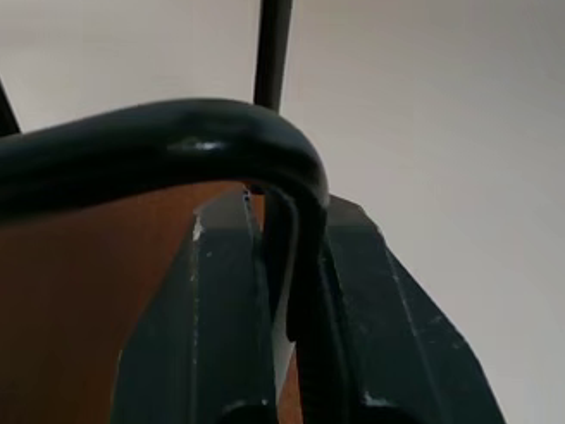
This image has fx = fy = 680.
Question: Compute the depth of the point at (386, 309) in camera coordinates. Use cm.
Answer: Estimated at 7.0 cm.

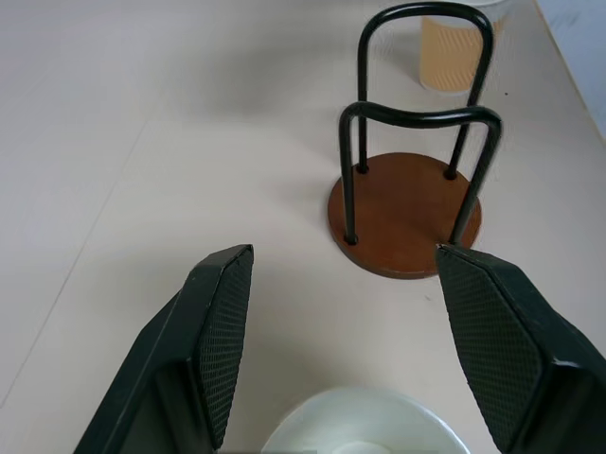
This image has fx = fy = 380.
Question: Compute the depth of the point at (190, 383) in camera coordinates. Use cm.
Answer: Estimated at 6.1 cm.

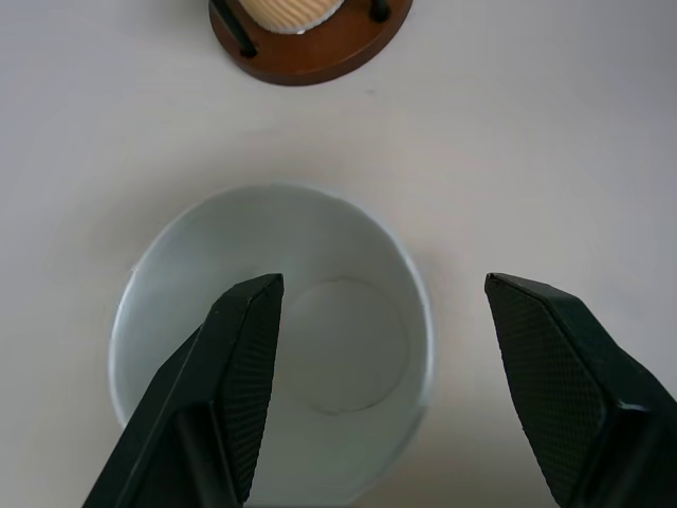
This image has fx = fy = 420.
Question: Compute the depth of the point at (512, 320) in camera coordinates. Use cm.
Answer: Estimated at 8.8 cm.

